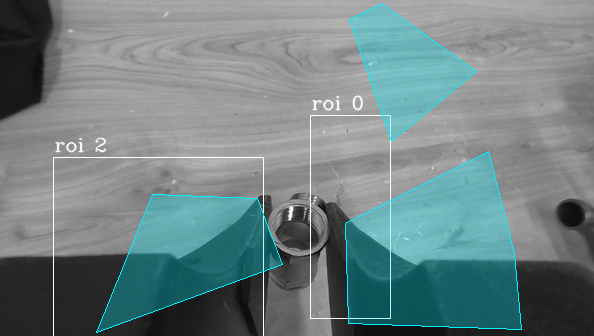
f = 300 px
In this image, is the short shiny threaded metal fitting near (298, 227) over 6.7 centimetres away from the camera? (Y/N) Y
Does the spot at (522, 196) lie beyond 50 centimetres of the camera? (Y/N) N
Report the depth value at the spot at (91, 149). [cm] 18.2 centimetres
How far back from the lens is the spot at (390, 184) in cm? 21.1 centimetres
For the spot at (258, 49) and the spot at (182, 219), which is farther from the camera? The spot at (258, 49)
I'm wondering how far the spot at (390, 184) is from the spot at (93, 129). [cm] 19.6 centimetres
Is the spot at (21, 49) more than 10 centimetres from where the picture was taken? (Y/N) Y
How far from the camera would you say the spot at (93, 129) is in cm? 18.7 centimetres
